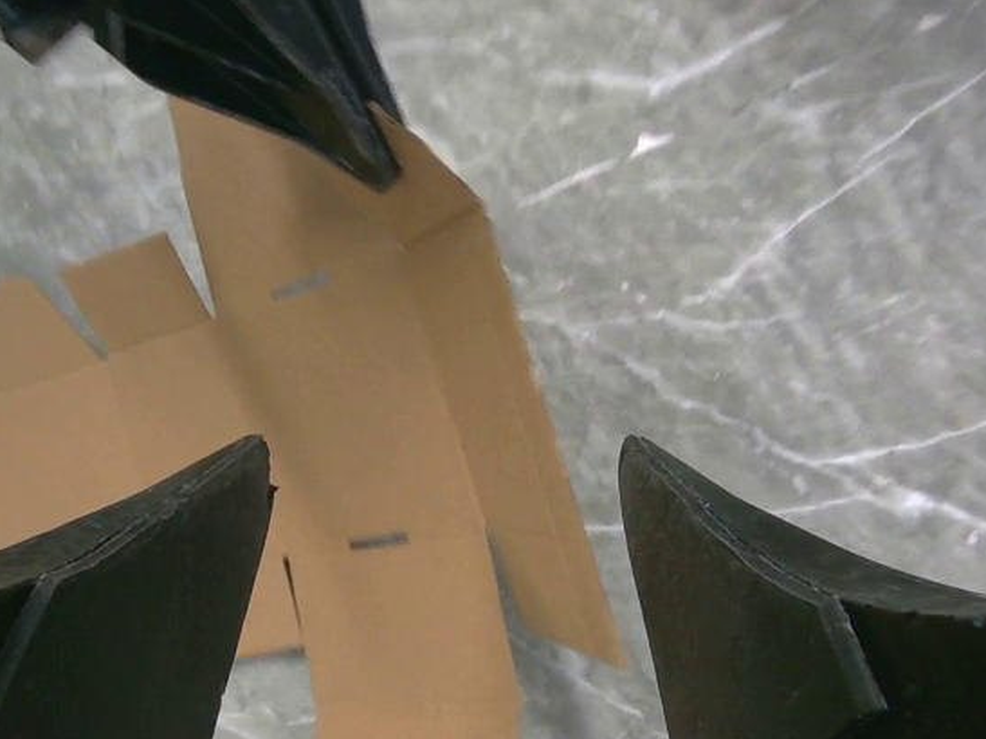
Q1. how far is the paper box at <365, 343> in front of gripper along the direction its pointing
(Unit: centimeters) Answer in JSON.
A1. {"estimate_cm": 11.4}

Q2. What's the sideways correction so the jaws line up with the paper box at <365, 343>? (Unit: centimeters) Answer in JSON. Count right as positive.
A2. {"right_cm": -3.8}

